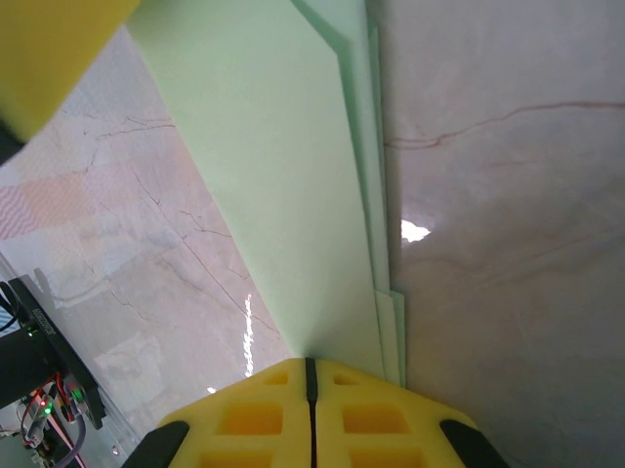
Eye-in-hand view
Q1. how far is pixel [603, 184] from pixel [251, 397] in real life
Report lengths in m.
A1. about 0.06 m

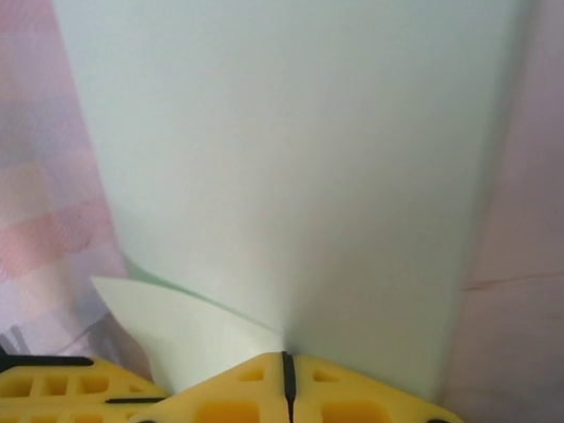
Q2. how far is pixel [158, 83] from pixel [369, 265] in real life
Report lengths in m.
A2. about 0.06 m

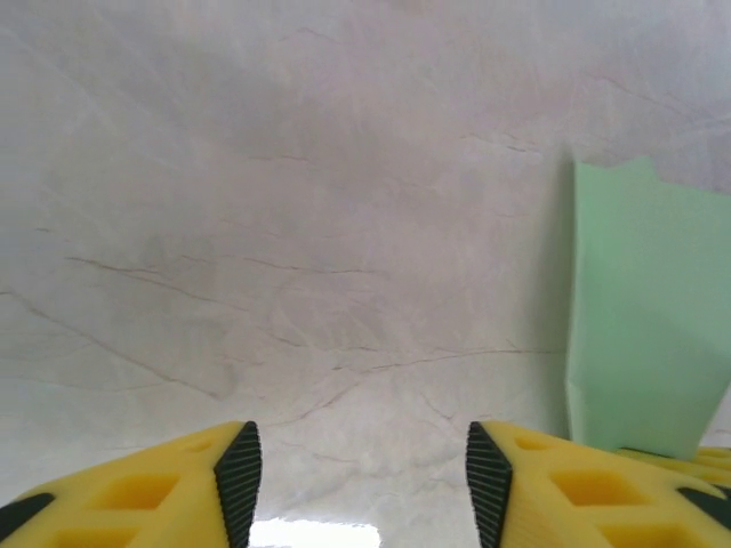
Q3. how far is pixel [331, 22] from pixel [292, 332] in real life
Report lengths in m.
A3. about 0.10 m

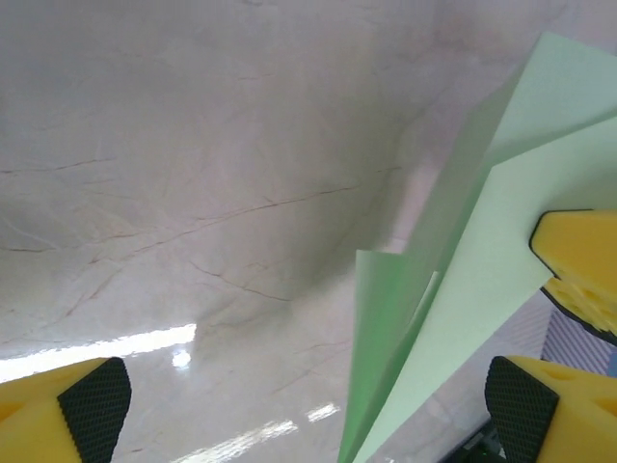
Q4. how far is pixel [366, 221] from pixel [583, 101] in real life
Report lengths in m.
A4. about 0.11 m

